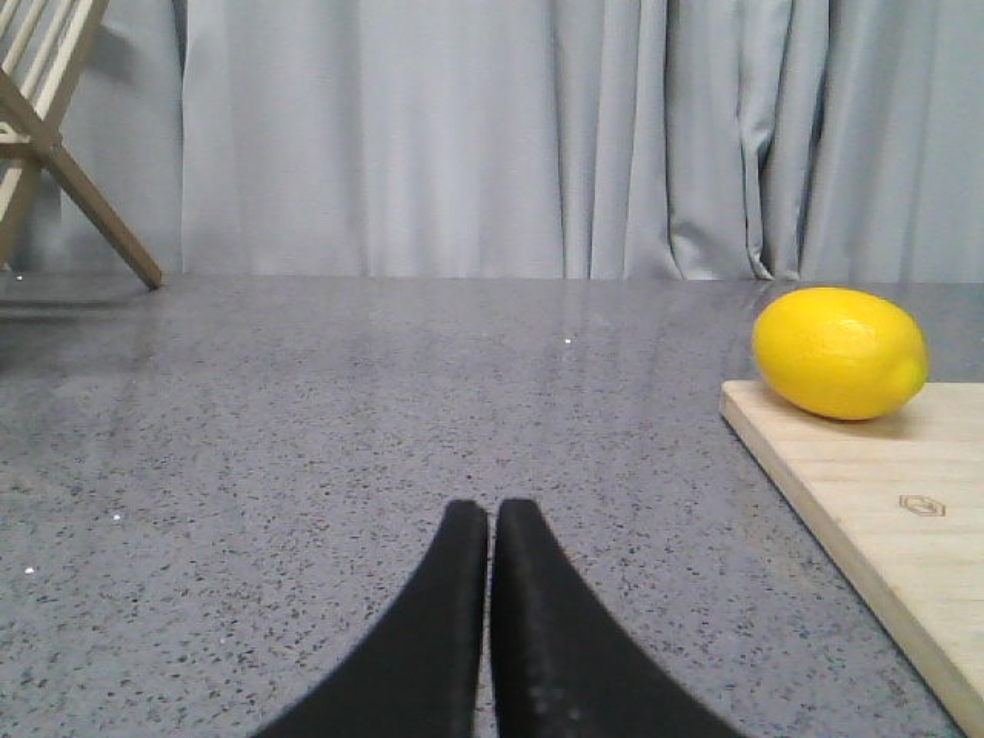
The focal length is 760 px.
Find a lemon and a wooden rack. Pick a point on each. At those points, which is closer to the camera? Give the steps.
Lemon: pixel (841, 351), depth ~ 35.6 cm
Wooden rack: pixel (45, 108), depth ~ 53.0 cm
Compare the depths: 35.6 < 53.0
Answer: lemon
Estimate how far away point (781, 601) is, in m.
0.276
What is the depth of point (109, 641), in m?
0.253
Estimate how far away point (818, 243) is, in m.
0.746
